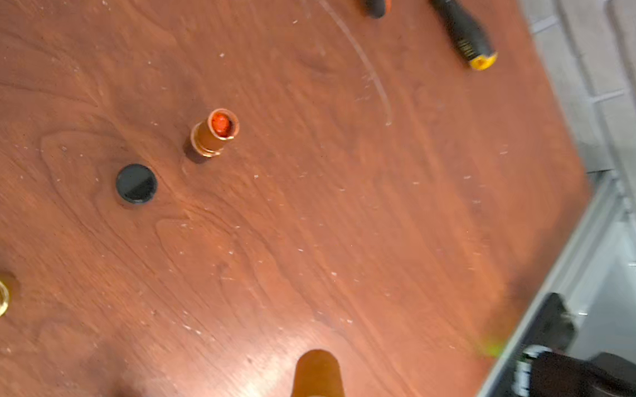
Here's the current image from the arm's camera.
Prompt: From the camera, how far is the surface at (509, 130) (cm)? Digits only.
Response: 44.5

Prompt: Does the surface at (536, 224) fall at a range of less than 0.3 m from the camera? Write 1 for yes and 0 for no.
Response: 0

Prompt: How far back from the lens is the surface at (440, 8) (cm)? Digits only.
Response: 38.6

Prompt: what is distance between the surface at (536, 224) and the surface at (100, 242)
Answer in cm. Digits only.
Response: 46.6

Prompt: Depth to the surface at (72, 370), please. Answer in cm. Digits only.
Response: 21.8

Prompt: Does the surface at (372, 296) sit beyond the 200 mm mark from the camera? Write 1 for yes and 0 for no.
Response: 1

